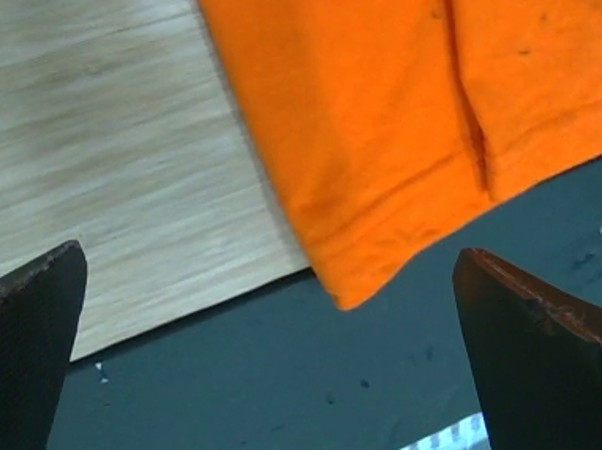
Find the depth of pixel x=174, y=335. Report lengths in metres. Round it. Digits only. 0.22
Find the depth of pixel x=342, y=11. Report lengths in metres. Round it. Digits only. 0.19
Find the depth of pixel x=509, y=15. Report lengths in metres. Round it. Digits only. 0.21
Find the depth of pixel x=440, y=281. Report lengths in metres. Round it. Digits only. 0.26
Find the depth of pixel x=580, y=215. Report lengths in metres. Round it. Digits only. 0.27
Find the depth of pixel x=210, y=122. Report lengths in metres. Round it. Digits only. 0.19
